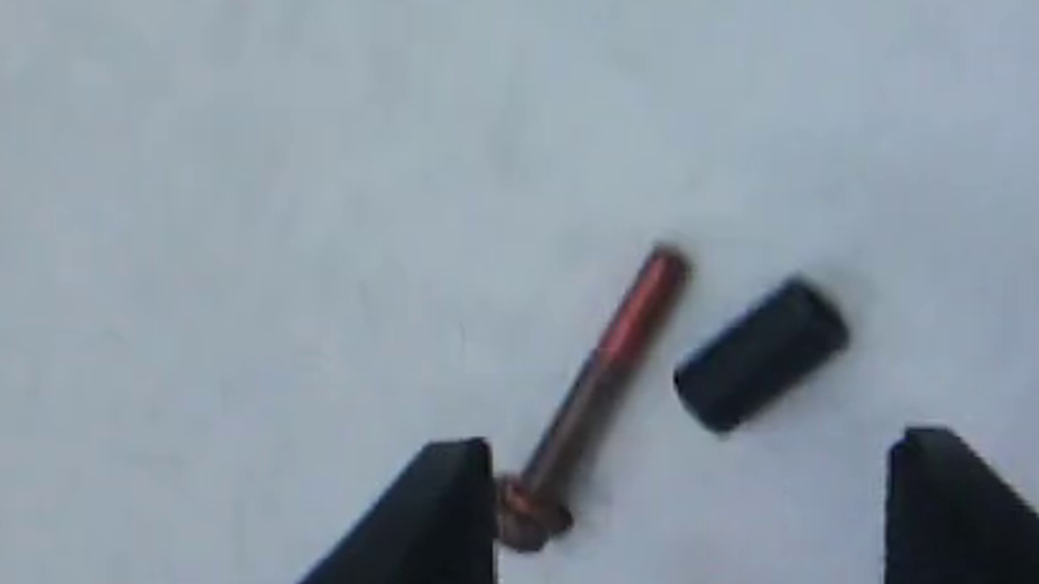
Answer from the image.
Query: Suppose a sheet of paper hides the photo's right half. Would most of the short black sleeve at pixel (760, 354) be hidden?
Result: yes
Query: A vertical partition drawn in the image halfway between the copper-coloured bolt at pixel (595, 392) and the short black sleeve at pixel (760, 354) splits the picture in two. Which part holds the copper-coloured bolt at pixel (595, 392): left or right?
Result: left
